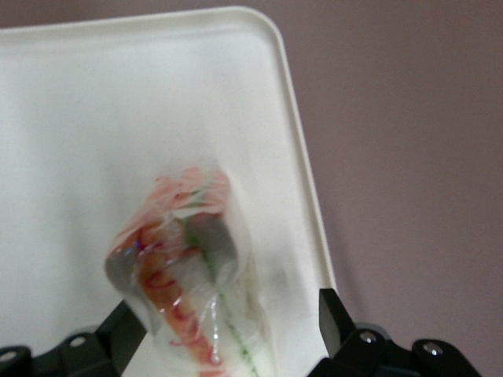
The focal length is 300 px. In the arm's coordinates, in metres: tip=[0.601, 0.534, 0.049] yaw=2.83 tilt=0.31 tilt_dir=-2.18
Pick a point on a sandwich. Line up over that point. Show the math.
Sandwich: pixel (189, 267)
Going straight down, the gripper lands at: (236, 292)
Error right in the image ≈ -0.020 m
Error up in the image ≈ 0.017 m
Image right, in the arm's axes = (cos(yaw), sin(yaw)) = (cos(2.83), sin(2.83)) = (-0.952, 0.307)
Image up, in the arm's axes = (-sin(yaw), cos(yaw)) = (-0.307, -0.952)
Move = error right × image right + error up × image up = -0.020 × (-0.952, 0.307) + 0.017 × (-0.307, -0.952) = (0.014, -0.022) m
Goal = tip + move = (0.601, 0.534) + (0.014, -0.022) = (0.615, 0.512) m
Length of the move = √(0.014² + (-0.022)²) = 0.026 m
Lined up before moving (within 0.02 m)? 0.026 ≥ 0.02, so no
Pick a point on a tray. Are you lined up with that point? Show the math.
Tray: pixel (94, 102)
Going straight down, the gripper lands at: (236, 292)
Error right in the image ≈ -0.098 m
Error up in the image ≈ 0.126 m
Image right, in the arm's axes = (cos(yaw), sin(yaw)) = (cos(2.83), sin(2.83)) = (-0.952, 0.307)
Image up, in the arm's axes = (-sin(yaw), cos(yaw)) = (-0.307, -0.952)
Move = error right × image right + error up × image up = -0.098 × (-0.952, 0.307) + 0.126 × (-0.307, -0.952) = (0.055, -0.150) m
Goal = tip + move = (0.601, 0.534) + (0.055, -0.150) = (0.656, 0.384) m
Length of the move = √(0.055² + (-0.150)²) = 0.160 m
Lined up (within 0.02 m)? 0.160 ≥ 0.02, so no
